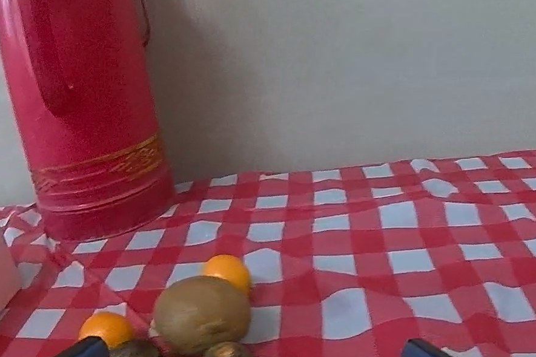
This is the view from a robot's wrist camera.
1. If the orange located at (x=108, y=325) were exchanged with the smooth brown oval fruit located at (x=201, y=311), would the orange located at (x=108, y=325) have to travel leftward in the camera's view?
1: no
2: yes
1: no
2. If the orange located at (x=108, y=325) is handed over to where the smooth brown oval fruit located at (x=201, y=311) sits, which way does it travel in the image, right or left?
1: right
2: left
1: right
